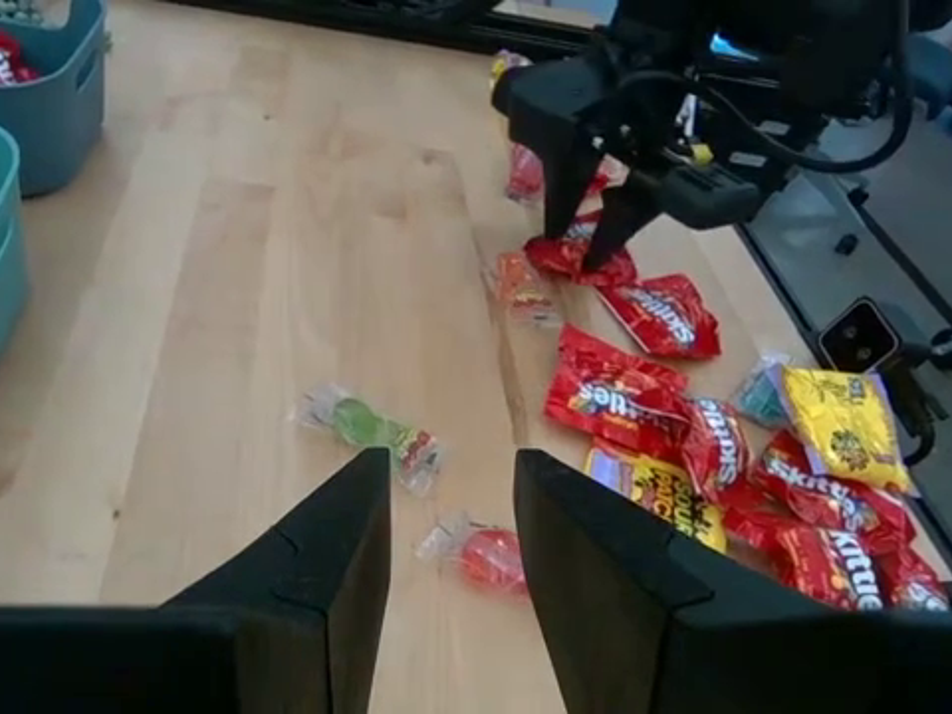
Prompt: i'm wondering: would 10 centimeters forward take the fingertips past the yellow candy packet near (833, 403)?
Response: no

Prompt: I need the red candy packet near (667, 320) at the yellow candy packet near (833, 403). Do I move it left or right in the picture?
Response: right

Prompt: Advancing 50 centimeters: do the gripper fingertips stop short of the red candy packet near (667, 320)?
Response: no

